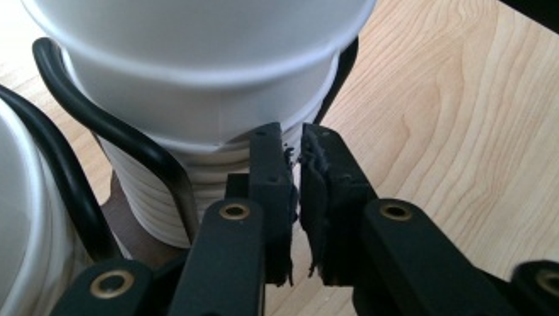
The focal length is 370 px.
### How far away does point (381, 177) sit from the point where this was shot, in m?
0.251m

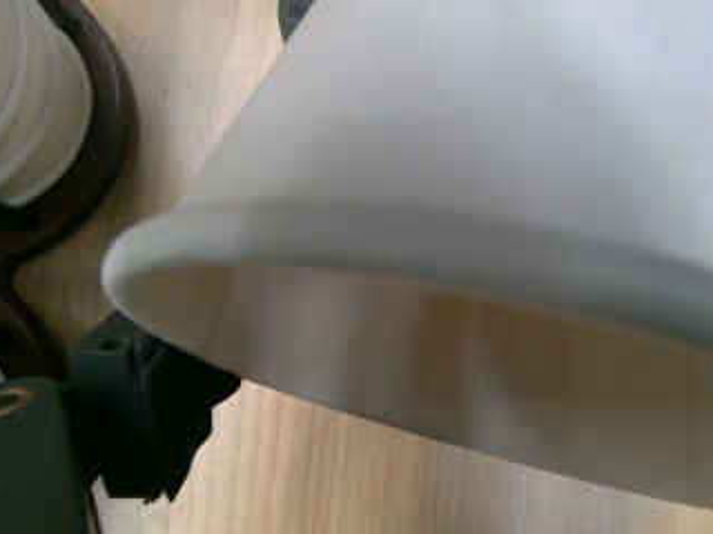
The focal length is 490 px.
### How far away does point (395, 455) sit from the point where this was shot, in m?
0.165m

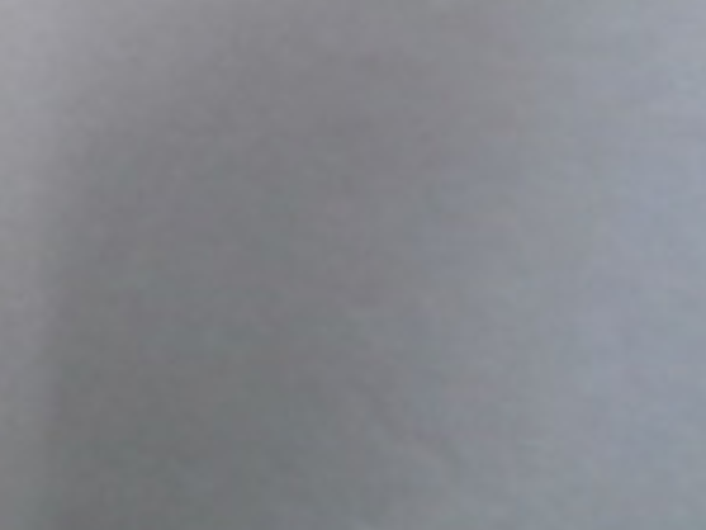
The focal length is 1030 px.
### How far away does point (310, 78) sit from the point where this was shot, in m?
0.044m

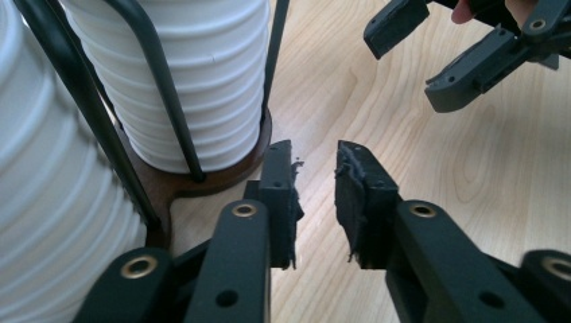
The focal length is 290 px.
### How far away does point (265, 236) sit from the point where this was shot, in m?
0.066m

